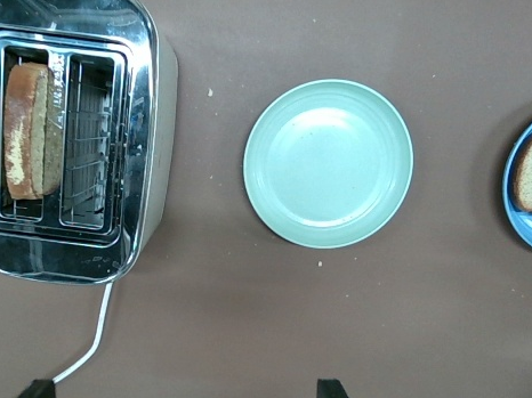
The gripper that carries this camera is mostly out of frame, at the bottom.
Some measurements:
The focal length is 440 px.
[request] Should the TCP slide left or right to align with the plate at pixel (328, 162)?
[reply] Looks like right.
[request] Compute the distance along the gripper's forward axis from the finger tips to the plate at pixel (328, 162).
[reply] About 381 mm along the axis.
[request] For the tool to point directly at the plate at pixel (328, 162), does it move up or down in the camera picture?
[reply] Head up to aim at the plate at pixel (328, 162).
